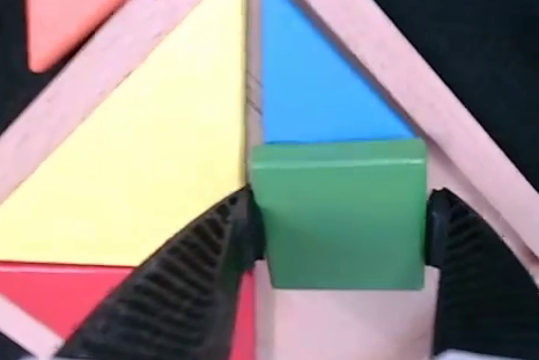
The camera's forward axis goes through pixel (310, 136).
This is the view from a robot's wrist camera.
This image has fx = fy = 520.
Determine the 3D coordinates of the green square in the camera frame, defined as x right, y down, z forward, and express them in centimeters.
(0.7, 1.5, 11.4)

